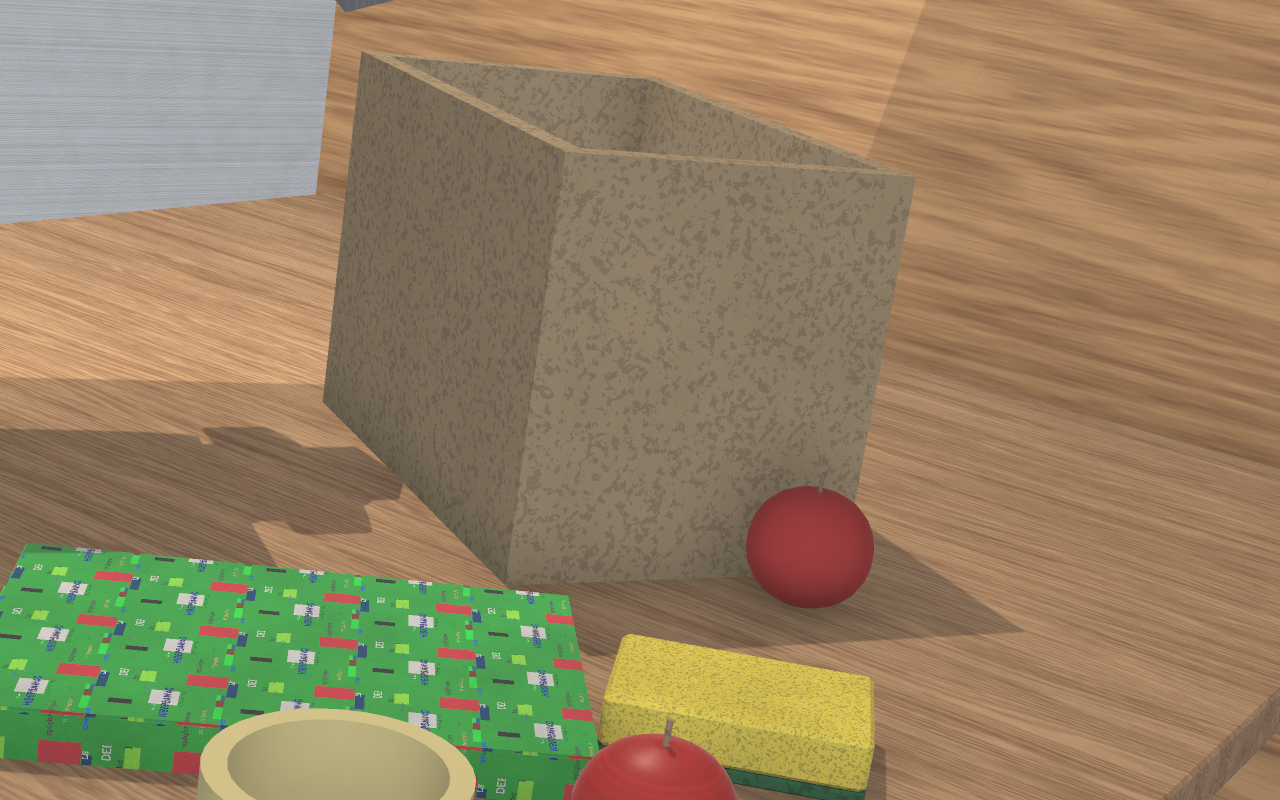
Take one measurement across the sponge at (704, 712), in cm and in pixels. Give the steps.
Actual size ≈ 11.2 cm
Endpoints: (605, 694), (874, 743)
Size in the image = √((874 − 605)² + (743 − 694)²) = 273 px
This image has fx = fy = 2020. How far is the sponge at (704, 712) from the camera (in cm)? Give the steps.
Depth = focal length × actual size ÷ size in the image = 2020 × 11.2 ÷ 273 = 82.9 cm
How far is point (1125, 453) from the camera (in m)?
1.43
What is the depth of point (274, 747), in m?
0.72
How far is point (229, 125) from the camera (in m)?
4.59
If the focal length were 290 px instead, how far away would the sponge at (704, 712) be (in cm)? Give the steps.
Depth = focal length × actual size ÷ size in the image = 290 × 11.2 ÷ 273 = 11.9 cm
